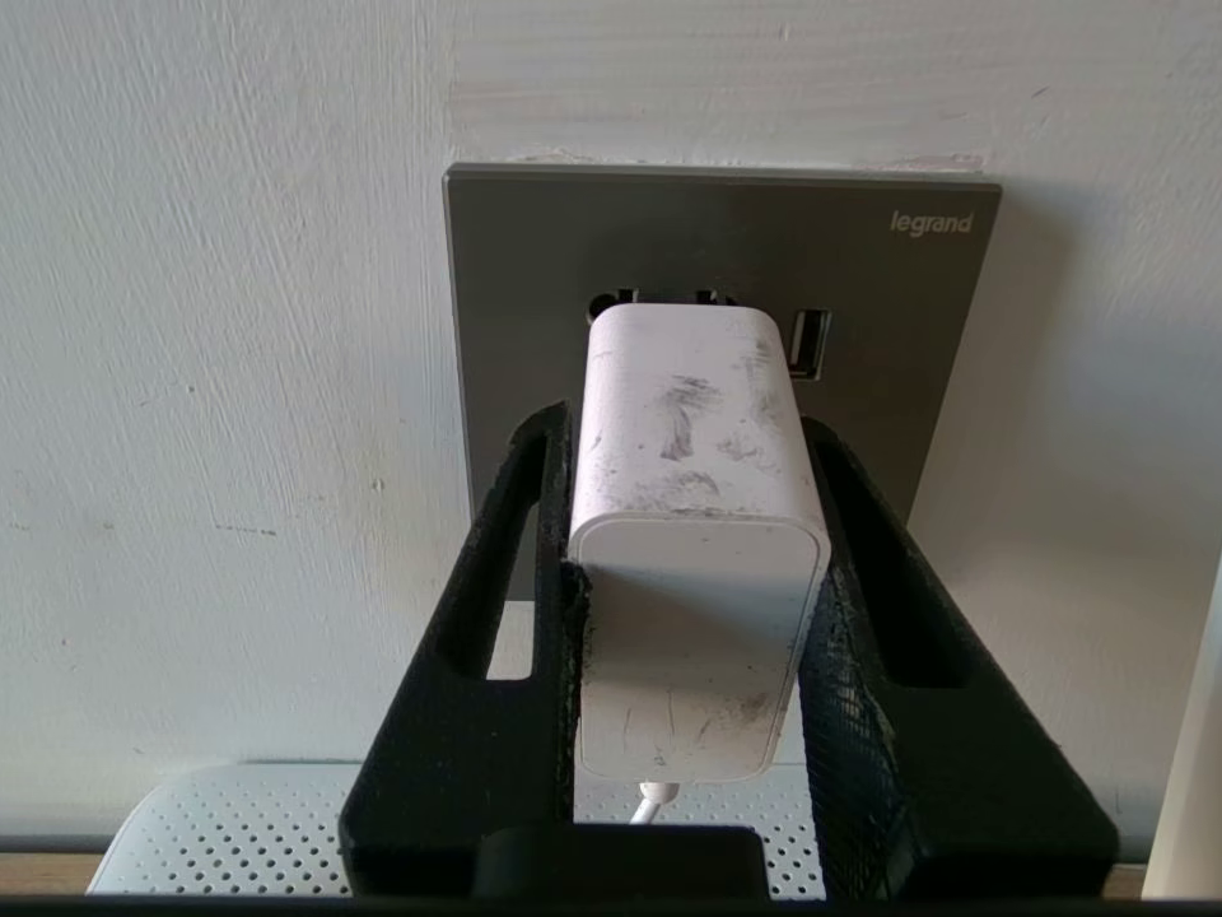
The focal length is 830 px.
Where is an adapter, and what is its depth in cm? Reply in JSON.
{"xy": [695, 511], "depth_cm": 9.4}
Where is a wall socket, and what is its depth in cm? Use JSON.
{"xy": [909, 320], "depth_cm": 14.1}
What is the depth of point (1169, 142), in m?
0.134
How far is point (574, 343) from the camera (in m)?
0.144
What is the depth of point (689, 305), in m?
0.127
